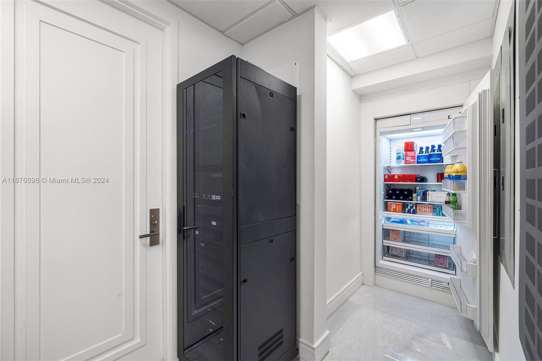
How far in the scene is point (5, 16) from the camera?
1.17 meters

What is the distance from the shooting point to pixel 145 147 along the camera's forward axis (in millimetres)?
1654

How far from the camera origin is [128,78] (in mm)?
1578

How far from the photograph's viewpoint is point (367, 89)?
9.93 ft

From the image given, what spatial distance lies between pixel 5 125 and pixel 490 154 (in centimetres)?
288

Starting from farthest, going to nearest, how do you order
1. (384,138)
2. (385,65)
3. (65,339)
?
(384,138) → (385,65) → (65,339)

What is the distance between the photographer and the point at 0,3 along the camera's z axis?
45.7 inches

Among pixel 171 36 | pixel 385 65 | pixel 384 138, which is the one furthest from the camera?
pixel 384 138

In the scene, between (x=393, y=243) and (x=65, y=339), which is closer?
(x=65, y=339)

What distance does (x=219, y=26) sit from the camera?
2.02 metres

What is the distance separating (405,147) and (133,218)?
3212 millimetres

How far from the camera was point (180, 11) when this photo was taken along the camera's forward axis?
1.80 m

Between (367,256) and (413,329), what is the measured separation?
104 cm

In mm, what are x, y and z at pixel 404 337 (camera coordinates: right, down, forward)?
(1186, 1393, 2090)

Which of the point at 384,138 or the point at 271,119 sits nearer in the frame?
the point at 271,119

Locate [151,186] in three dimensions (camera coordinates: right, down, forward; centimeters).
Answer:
(-86, 4, 168)

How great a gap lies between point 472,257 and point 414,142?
1.82 m

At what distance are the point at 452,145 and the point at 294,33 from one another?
1.65 metres

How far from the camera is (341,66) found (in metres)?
2.77

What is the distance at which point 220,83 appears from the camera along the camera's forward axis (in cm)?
149

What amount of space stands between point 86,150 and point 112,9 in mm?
931

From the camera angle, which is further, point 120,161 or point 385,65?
point 385,65

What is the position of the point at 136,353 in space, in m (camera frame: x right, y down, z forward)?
(-0.91, 1.16, 1.58)
